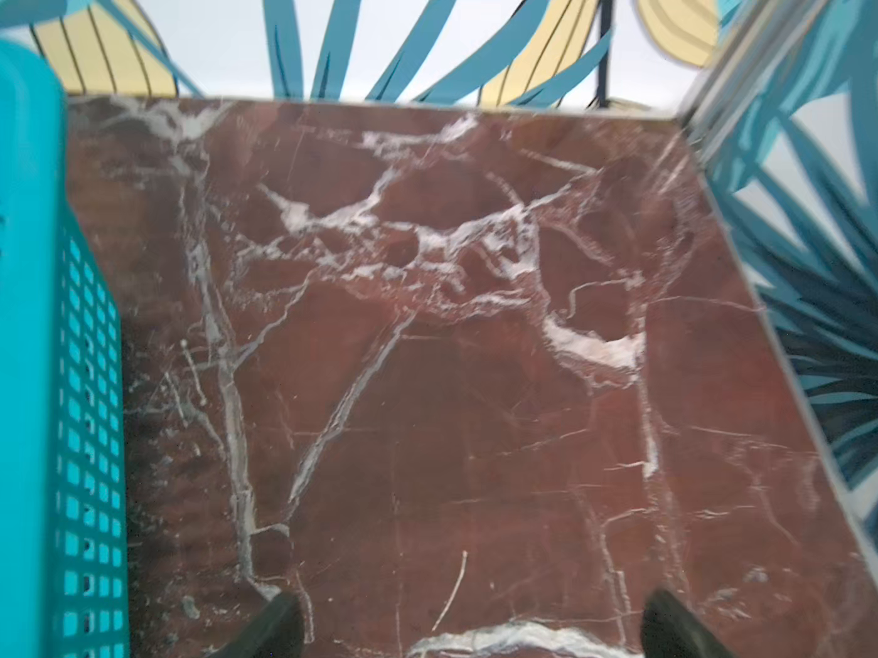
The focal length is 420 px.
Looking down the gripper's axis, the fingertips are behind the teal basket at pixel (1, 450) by 1.7 cm.
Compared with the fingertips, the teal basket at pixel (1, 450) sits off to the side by 11.0 cm left.
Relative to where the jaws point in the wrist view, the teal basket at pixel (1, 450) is 2.8 cm up.
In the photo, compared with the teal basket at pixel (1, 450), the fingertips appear lower.
